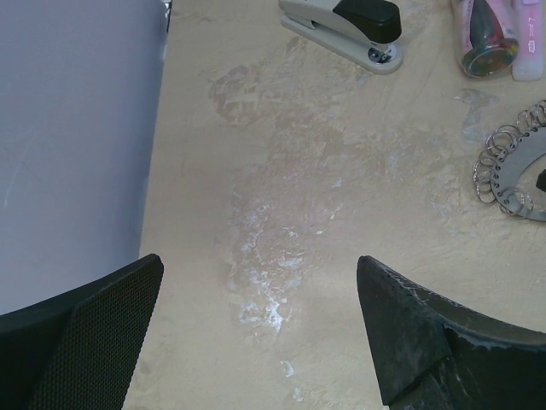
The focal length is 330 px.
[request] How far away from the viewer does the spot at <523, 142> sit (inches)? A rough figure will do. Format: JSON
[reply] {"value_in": 11}
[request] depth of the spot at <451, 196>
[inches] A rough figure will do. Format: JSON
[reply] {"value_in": 12}
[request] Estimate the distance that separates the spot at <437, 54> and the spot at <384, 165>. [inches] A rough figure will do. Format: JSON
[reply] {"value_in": 5}
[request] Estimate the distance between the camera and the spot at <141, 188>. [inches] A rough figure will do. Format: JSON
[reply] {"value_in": 15}
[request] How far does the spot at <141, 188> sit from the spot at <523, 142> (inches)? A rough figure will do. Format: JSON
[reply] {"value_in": 16}
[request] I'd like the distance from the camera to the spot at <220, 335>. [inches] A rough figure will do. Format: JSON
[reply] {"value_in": 12}
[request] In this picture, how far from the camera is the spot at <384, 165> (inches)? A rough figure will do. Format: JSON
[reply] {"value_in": 13}
